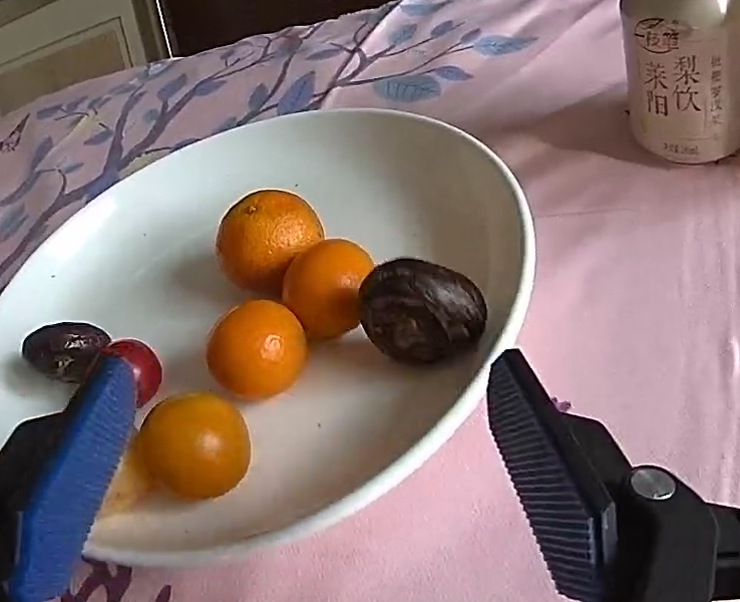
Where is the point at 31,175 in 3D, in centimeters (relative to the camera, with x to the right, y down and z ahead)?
(-28.4, -9.9, 45.7)

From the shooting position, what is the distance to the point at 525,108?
13.09 inches

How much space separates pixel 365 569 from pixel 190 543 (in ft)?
0.177

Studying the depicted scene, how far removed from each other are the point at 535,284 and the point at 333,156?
0.135 meters

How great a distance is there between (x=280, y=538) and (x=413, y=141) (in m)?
0.199

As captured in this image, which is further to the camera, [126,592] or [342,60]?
[342,60]

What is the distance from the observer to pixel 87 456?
0.089 m

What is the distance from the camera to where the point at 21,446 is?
0.082 meters

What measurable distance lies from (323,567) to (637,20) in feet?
0.814

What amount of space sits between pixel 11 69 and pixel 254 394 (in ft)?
4.263

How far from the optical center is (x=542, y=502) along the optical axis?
80 mm

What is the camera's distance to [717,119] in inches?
9.57

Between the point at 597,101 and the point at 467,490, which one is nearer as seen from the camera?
the point at 467,490

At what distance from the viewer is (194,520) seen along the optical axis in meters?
0.194

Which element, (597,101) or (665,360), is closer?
(665,360)

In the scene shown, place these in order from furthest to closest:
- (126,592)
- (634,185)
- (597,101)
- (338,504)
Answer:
(597,101) → (634,185) → (126,592) → (338,504)

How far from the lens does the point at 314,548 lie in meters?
0.191

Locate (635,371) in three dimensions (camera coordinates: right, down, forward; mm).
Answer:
(93, 27, 203)

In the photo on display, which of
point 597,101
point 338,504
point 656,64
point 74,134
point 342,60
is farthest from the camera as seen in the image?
point 74,134

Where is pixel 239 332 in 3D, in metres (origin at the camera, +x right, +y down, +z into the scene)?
(-0.046, 0.012, 0.215)

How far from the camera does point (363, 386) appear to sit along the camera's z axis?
227mm

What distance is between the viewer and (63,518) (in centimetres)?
7.7

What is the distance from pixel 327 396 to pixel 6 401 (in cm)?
14.3
